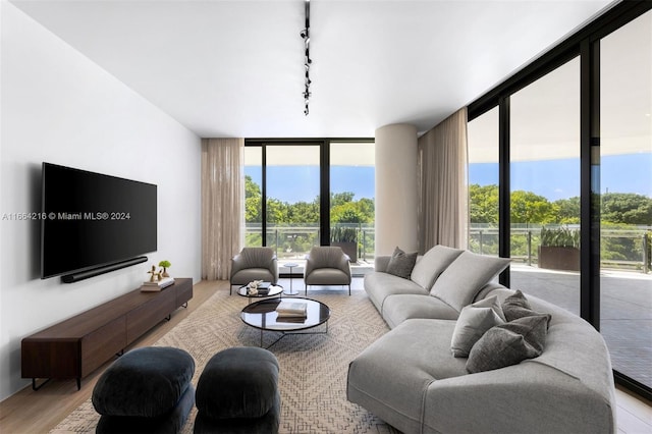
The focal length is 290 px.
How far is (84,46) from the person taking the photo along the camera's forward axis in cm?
261

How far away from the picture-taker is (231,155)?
18.5 feet

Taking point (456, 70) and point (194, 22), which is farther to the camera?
point (456, 70)

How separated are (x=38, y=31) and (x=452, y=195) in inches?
193

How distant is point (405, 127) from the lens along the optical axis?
499 cm

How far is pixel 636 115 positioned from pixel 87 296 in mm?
4966

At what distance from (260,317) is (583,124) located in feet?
11.3

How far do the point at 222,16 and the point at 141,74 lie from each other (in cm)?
151

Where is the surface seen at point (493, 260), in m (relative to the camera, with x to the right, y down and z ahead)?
(1.56, 0.40, 2.70)

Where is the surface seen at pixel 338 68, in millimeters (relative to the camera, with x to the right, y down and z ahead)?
(134, -1556, 3035)

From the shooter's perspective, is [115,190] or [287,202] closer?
[115,190]

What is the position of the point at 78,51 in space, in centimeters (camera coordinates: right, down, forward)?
(-230, -154, 270)

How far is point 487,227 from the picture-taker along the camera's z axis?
404cm

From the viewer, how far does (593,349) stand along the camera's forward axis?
1421mm

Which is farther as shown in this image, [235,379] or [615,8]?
[615,8]

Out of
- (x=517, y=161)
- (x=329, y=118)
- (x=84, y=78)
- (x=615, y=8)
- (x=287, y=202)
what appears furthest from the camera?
(x=287, y=202)

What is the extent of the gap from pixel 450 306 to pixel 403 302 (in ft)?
1.42

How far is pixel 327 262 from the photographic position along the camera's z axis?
15.8ft

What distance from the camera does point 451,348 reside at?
71.8 inches

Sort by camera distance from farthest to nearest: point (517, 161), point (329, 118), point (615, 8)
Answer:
point (329, 118) → point (517, 161) → point (615, 8)

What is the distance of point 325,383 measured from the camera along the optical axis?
222 centimetres

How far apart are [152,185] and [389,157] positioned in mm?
3670

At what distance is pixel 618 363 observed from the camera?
90.5 inches
